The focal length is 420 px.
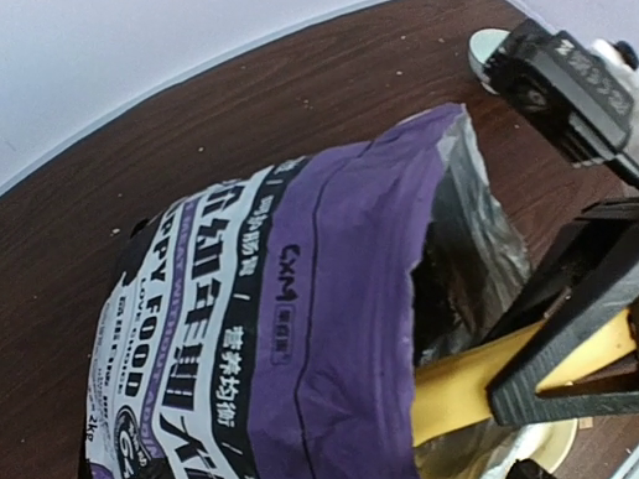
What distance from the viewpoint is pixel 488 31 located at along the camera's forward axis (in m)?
0.50

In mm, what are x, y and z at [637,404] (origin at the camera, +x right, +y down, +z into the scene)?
(105, 53, 102)

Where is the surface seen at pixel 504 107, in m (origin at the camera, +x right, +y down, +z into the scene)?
(0.247, -0.183, 0.508)

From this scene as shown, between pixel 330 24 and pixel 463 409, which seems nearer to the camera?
pixel 463 409

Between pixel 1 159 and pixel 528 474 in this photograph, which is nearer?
pixel 528 474

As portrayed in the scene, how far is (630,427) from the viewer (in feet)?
1.06

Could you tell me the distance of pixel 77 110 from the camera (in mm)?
496

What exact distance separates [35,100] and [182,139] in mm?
217

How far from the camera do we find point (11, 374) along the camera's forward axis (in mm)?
364

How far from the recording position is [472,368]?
0.413ft

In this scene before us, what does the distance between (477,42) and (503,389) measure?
1.682 ft

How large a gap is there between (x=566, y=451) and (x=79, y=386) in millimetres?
463

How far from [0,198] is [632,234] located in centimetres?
65.8

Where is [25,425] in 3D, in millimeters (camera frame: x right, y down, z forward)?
(-319, 190, 340)

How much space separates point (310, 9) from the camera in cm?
59.2

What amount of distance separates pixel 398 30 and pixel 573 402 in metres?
0.60

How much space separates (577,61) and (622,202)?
0.07 meters

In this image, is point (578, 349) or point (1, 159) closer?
point (578, 349)

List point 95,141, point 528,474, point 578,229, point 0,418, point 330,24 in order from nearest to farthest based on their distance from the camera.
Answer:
point 528,474 < point 578,229 < point 0,418 < point 95,141 < point 330,24

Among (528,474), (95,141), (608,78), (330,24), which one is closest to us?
(528,474)

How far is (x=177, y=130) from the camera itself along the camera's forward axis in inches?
19.57

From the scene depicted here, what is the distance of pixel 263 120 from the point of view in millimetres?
498

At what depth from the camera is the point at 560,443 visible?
0.29 meters
